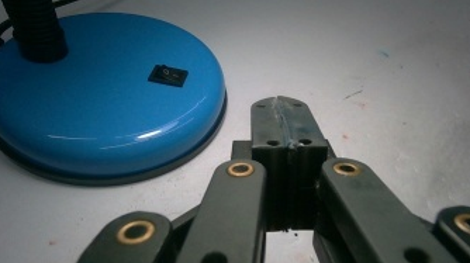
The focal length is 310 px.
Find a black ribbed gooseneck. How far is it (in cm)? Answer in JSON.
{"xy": [28, 13], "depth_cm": 15.9}
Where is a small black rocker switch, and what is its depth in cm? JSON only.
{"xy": [169, 75], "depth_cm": 19.2}
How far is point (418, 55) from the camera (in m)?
0.32
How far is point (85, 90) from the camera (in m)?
0.17
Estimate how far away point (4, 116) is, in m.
0.15
